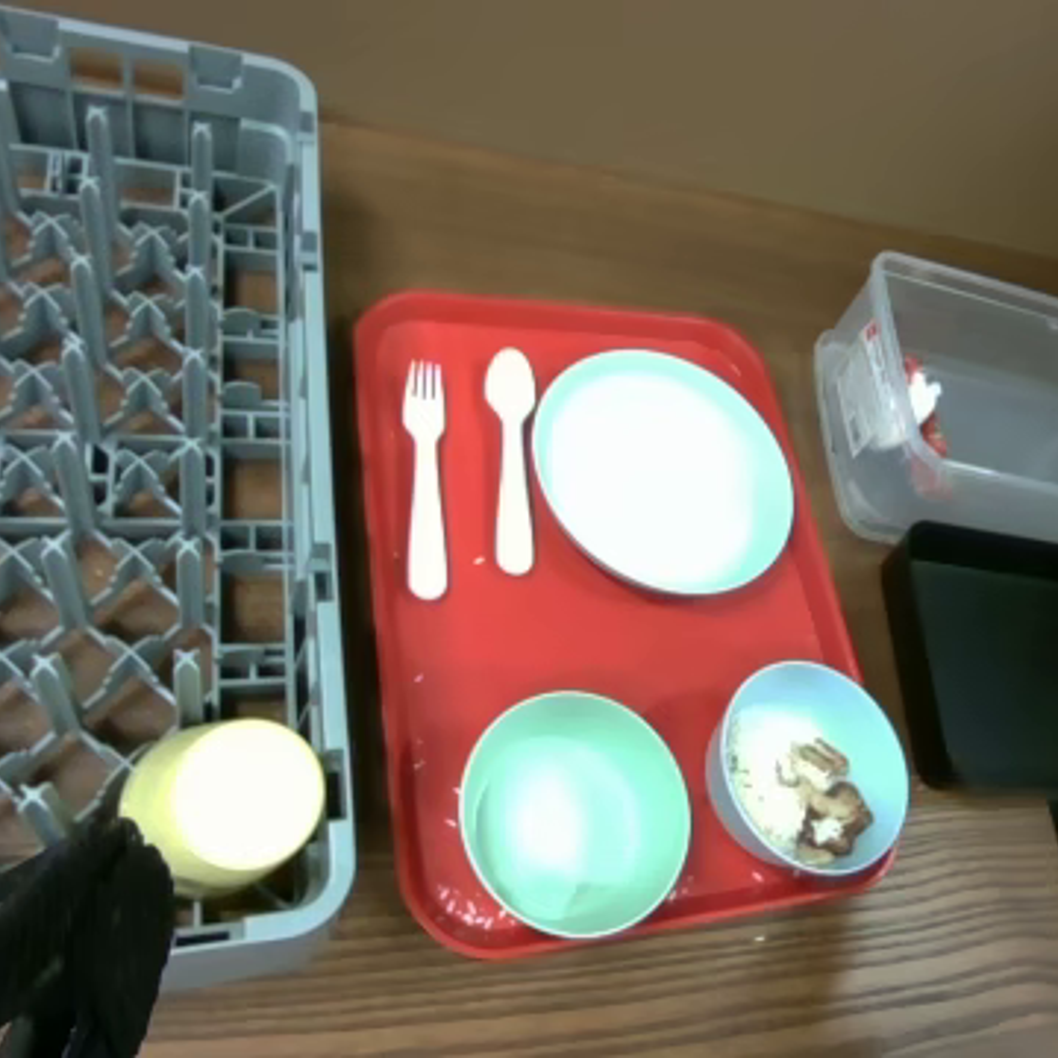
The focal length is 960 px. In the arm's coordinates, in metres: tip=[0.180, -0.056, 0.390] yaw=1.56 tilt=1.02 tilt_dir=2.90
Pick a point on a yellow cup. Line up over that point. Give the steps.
Yellow cup: pixel (221, 797)
Going straight down, the gripper lands at: (311, 1027)
Gap right in the picture ≈ -0.052 m
Gap up in the picture ≈ 0.072 m
Picture right, in the arm's axes = (cos(yaw), sin(yaw)) = (cos(1.56), sin(1.56)) = (0.011, 1.000)
Picture up, in the arm's axes = (-sin(yaw), cos(yaw)) = (-1.000, 0.011)
Move = gap right · picture right + gap up · picture up = -0.052 · (0.011, 1.000) + 0.072 · (-1.000, 0.011) = (-0.073, -0.051) m
New position = tip + move = (0.180, -0.056) + (-0.073, -0.051) = (0.107, -0.107) m
Length of the move = √((-0.073)² + (-0.051)²) = 0.089 m
Lined up before the move (within 0.02 m)? 0.089 ≥ 0.02, so no
